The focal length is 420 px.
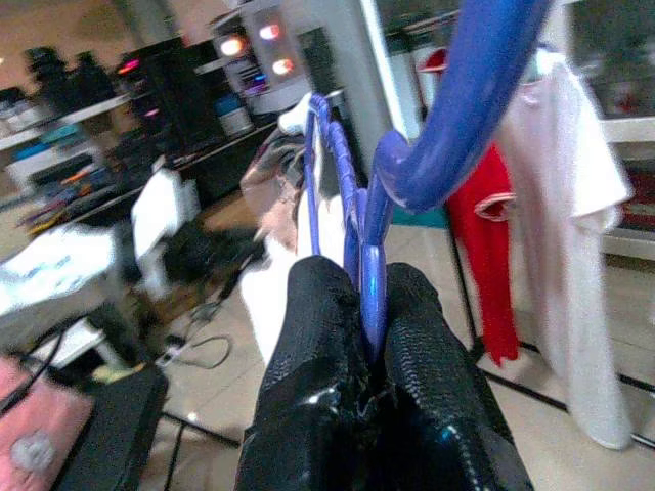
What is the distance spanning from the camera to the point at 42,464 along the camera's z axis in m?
0.739

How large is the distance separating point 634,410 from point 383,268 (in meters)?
1.091

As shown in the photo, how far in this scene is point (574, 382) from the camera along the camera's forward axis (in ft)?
2.693

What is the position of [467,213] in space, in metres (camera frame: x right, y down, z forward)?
(0.275, -0.058, 0.826)

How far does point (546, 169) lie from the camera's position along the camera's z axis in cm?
66.4

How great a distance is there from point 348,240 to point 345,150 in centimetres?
3.0

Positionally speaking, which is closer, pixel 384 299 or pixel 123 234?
pixel 384 299

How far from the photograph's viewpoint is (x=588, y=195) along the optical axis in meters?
0.621

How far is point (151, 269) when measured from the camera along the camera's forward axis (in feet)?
1.012

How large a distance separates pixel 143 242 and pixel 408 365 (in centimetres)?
28.6

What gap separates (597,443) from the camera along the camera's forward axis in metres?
0.848

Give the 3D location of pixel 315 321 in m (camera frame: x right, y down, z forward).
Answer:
(-0.002, 0.013, 0.067)

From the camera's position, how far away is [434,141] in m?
0.052

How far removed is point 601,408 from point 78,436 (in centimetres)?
106.6

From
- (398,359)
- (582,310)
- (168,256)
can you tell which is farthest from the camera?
(582,310)

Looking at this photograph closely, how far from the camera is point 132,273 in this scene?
322 millimetres

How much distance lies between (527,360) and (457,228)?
412 mm

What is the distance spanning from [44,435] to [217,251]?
725 mm

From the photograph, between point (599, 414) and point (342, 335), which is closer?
point (342, 335)

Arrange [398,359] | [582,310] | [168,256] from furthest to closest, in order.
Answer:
[582,310]
[168,256]
[398,359]

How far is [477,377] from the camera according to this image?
0.064m

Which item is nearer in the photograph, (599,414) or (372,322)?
(372,322)

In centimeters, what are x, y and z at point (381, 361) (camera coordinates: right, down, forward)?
(0.8, 2.0, 6.8)
